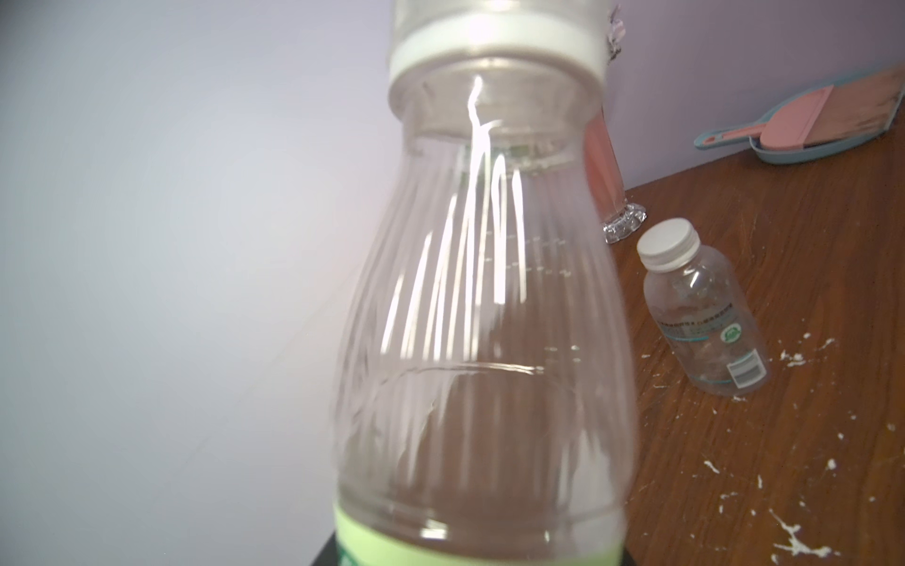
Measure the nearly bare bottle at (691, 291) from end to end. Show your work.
Real size ≈ 17.3 cm
Edge pixels: (661, 221), (737, 396)
Size in the image = √((737 − 661)² + (396 − 221)²) = 191 px
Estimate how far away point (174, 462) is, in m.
0.46
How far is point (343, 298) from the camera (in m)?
0.56
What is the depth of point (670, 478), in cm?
28.8
